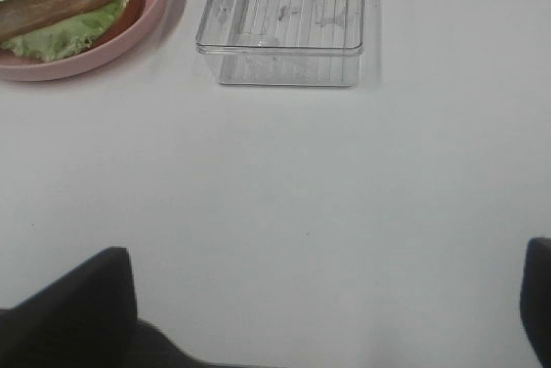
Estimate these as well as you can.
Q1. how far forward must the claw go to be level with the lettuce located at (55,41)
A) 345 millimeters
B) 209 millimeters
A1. A

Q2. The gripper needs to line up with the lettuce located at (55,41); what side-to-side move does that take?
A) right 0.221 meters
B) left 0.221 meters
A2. B

